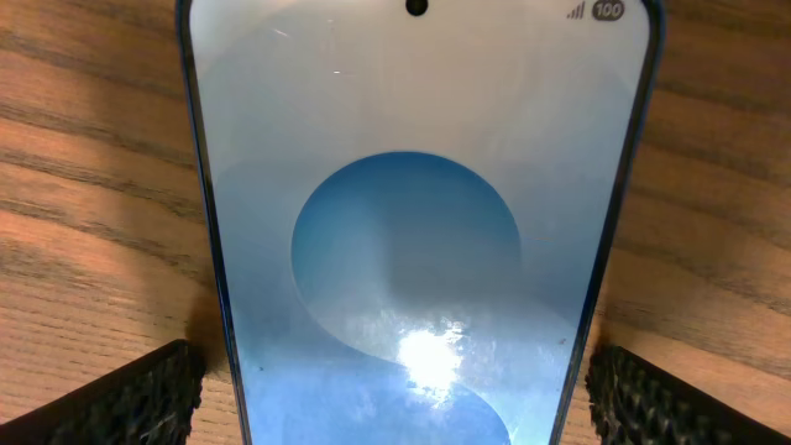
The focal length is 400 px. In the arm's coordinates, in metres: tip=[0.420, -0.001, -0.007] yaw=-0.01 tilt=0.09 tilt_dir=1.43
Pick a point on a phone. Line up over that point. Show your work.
Phone: pixel (415, 125)
Spot straight below the gripper: (394, 365)
Offset right in the image ≈ 0.003 m
Offset up in the image ≈ 0.057 m
Image right, in the arm's axes = (cos(yaw), sin(yaw)) = (cos(-0.01), sin(-0.01)) = (1.000, -0.010)
Image up, in the arm's axes = (-sin(yaw), cos(yaw)) = (0.010, 1.000)
Move = offset right × image right + offset up × image up = 0.003 × (1.000, -0.010) + 0.057 × (0.010, 1.000) = (0.004, 0.057) m
Goal = tip + move = (0.420, -0.001) + (0.004, 0.057) = (0.424, 0.056) m
Distance to move = √(0.004² + 0.057²) = 0.057 m
Lined up before moving (within 0.02 m)? 0.057 ≥ 0.02, so no
